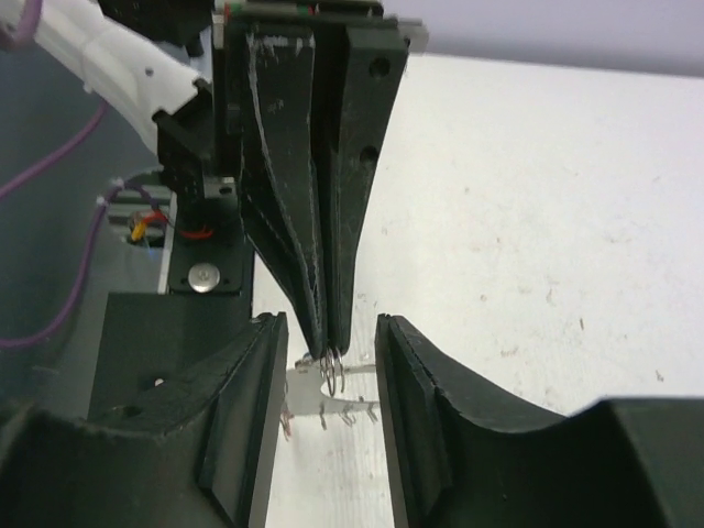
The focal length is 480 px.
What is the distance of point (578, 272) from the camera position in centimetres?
54.2

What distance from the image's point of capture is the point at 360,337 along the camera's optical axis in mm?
467

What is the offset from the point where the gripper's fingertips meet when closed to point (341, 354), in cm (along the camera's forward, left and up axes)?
(4.5, -0.3, -1.9)

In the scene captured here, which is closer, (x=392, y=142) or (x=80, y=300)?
(x=80, y=300)

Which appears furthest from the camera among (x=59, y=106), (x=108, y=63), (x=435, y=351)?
(x=59, y=106)

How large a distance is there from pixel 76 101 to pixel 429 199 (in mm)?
422

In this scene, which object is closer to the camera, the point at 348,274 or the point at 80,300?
the point at 348,274

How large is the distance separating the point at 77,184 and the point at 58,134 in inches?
2.86

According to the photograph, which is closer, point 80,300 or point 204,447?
point 204,447

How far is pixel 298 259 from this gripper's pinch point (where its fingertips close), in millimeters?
43

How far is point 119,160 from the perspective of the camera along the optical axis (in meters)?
0.512

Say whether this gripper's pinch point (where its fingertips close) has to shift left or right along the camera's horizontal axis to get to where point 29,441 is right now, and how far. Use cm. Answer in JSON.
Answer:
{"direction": "left", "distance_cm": 1.6}

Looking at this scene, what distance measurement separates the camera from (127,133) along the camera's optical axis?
528 millimetres

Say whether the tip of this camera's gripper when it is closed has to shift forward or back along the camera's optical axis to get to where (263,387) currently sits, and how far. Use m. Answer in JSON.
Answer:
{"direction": "back", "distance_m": 0.042}

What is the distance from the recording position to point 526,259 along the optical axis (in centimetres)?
53.9

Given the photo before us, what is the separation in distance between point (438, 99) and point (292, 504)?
50.5cm

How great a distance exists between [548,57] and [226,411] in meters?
0.779

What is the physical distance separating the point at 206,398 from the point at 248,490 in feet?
0.081

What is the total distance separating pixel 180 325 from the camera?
440mm

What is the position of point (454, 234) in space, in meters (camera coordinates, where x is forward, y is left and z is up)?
(0.538, -0.115, 0.033)

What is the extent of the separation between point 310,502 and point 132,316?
22.9 cm

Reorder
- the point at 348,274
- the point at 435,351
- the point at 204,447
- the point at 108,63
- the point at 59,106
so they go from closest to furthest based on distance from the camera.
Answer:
the point at 204,447, the point at 435,351, the point at 348,274, the point at 108,63, the point at 59,106

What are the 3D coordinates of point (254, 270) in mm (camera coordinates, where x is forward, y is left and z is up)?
(482, 99, -6)

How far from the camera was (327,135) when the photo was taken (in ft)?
0.589

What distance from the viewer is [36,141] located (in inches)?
19.93

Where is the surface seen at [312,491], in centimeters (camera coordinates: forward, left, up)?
(40.1, 3.3, -19.1)

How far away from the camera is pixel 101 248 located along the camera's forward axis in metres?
0.464
